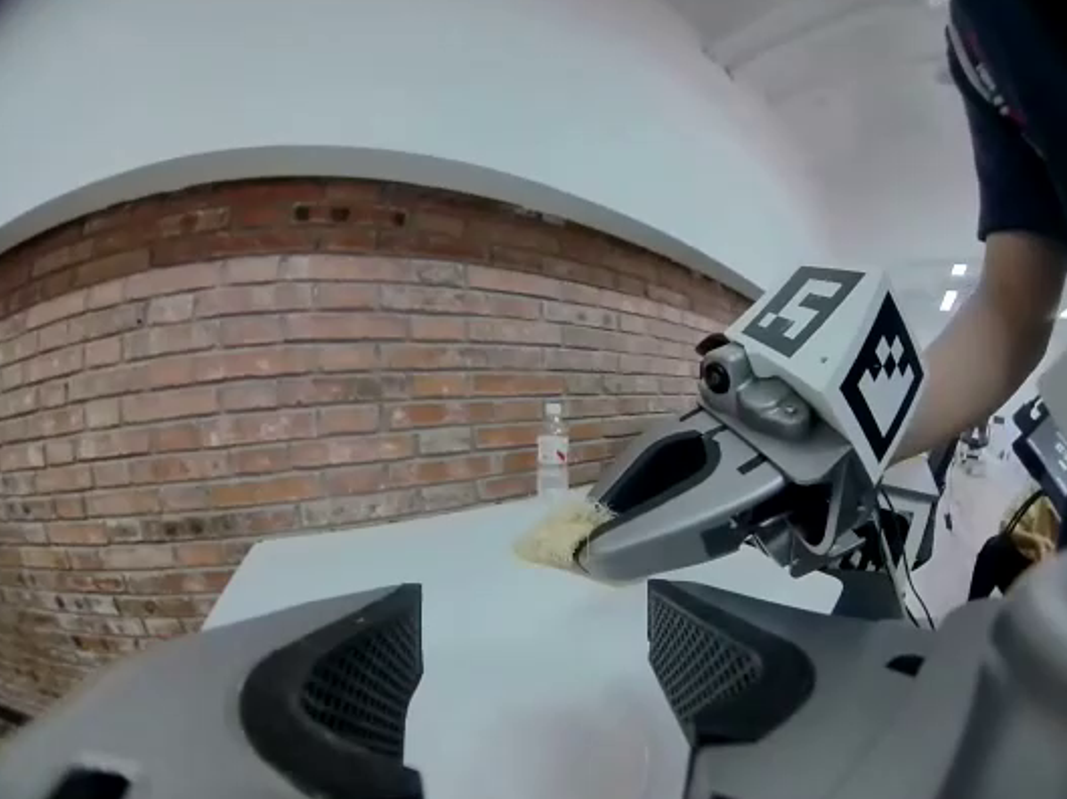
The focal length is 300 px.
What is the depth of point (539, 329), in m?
0.699
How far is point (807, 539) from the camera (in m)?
0.114
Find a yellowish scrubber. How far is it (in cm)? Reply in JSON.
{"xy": [555, 537], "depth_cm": 14.3}
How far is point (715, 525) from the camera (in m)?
0.113
